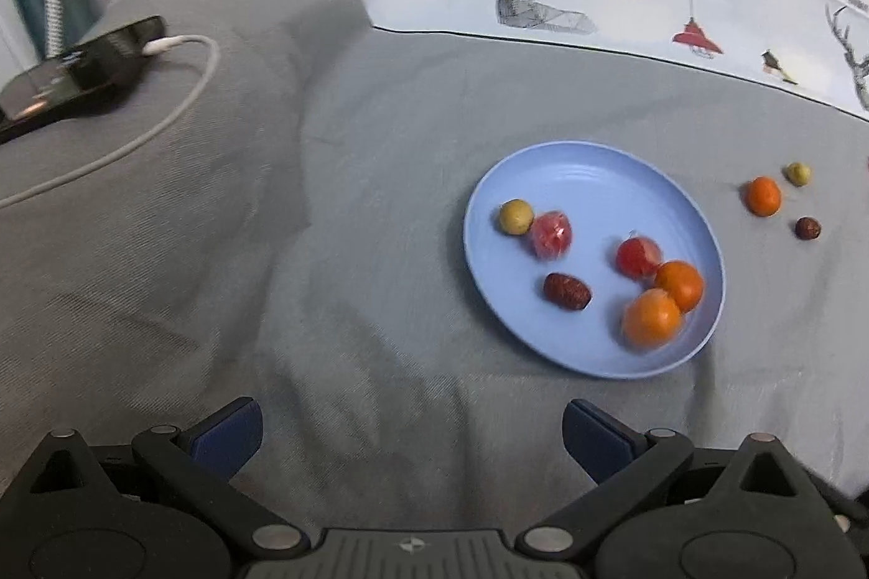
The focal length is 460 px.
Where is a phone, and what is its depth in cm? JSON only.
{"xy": [95, 73], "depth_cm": 18.7}
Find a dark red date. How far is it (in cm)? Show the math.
Position in the image: (562, 288)
Opposite edges: (544, 281), (589, 301)
Span in the image = sqrt((589 - 544)^2 + (301 - 281)^2) = 49 px
True span: about 3.2 cm
Distance = focal length * true span / span in the image = 460 * 3.2 / 49 = 30.0 cm
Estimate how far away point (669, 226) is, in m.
0.32
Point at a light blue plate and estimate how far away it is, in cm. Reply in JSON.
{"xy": [610, 193], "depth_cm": 34.0}
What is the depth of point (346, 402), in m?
0.27
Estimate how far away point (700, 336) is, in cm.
26.6
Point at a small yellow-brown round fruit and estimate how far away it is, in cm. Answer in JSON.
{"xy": [517, 213], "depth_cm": 31.0}
